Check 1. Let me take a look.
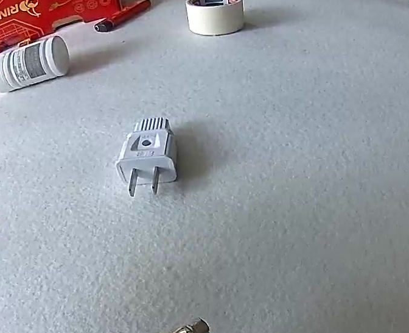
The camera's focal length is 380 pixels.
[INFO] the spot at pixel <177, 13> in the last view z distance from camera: 39.6 cm
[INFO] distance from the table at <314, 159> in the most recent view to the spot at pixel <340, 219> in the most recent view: 4.5 cm
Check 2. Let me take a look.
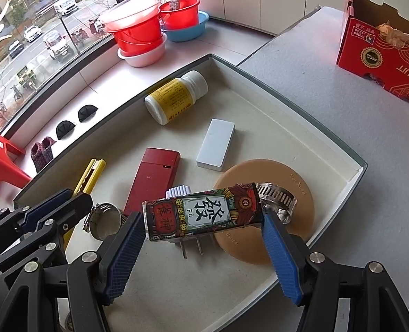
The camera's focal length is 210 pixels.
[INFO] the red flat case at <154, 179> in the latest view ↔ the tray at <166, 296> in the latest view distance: 10.0 cm
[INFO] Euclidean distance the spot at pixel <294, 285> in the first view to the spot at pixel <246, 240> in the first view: 3.3 cm
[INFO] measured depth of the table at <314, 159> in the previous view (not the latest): 21.5 cm
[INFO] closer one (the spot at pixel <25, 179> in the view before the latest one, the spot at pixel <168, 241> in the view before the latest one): the spot at pixel <168, 241> in the view before the latest one
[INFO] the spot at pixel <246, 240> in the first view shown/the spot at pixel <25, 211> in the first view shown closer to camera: the spot at pixel <246, 240> in the first view shown
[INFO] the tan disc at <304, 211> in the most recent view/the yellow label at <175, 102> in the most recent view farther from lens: the yellow label
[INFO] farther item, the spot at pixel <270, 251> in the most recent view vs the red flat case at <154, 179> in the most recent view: the red flat case at <154, 179> in the most recent view
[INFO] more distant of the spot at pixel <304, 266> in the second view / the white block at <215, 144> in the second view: the white block at <215, 144> in the second view
